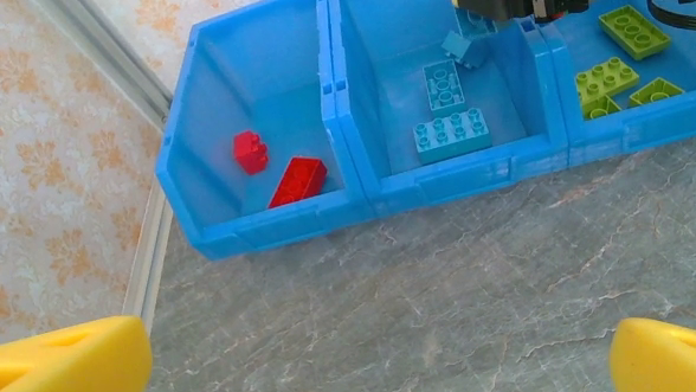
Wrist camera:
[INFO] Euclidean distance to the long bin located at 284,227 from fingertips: 0.293 meters
